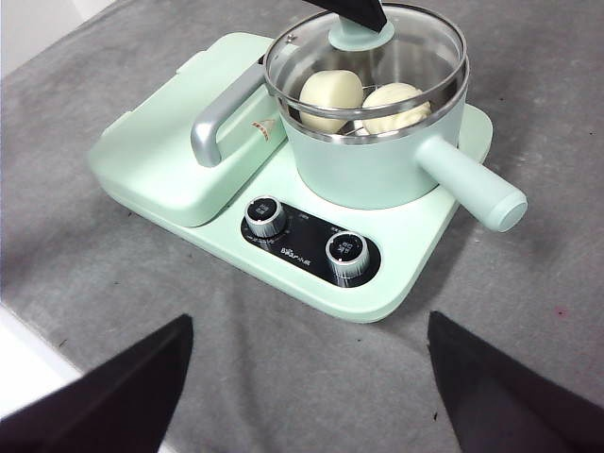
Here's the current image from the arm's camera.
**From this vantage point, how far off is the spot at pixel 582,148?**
44.4 cm

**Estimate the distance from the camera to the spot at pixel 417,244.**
34.4 cm

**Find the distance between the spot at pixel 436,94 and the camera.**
31.1 cm

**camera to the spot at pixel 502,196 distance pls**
27.5 cm

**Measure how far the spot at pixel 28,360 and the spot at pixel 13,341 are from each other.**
3.4 cm

